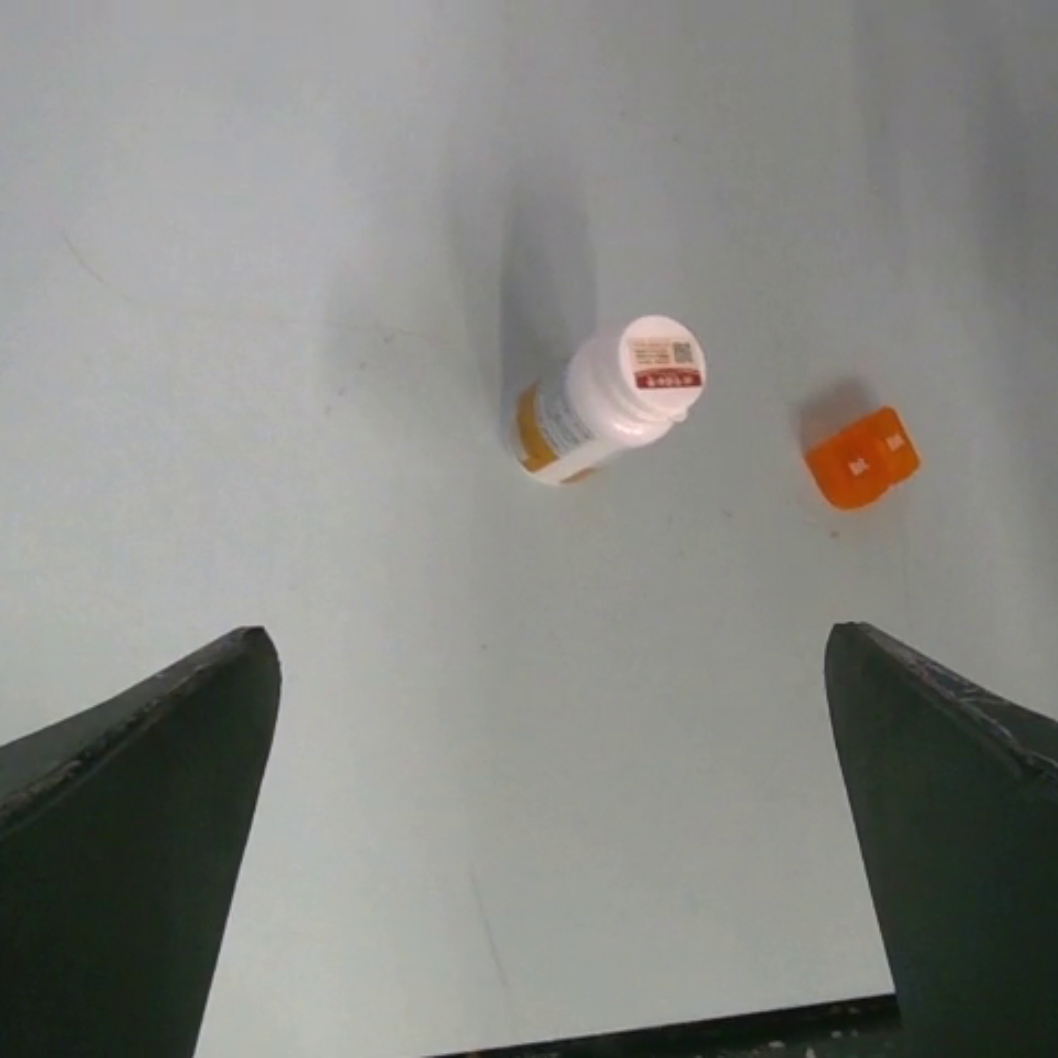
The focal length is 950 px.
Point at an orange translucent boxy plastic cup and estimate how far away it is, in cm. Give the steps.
Location: (860, 461)
Endpoints: (821, 487), (906, 436)
Apparent span = √((906 − 821)² + (487 − 436)²) = 99 px
Actual span ≈ 5.4 cm
Distance = focal length × actual span / apparent span = 950 × 5.4 / 99 = 51.8 cm
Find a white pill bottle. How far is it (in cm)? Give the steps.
Location: (602, 406)
Endpoints: (581, 349), (629, 446)
Apparent span = √((629 − 581)² + (446 − 349)²) = 108 px
Actual span ≈ 4.3 cm
Distance = focal length × actual span / apparent span = 950 × 4.3 / 108 = 37.8 cm
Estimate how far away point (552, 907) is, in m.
0.416
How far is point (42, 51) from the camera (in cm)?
38.7
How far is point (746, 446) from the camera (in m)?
0.505
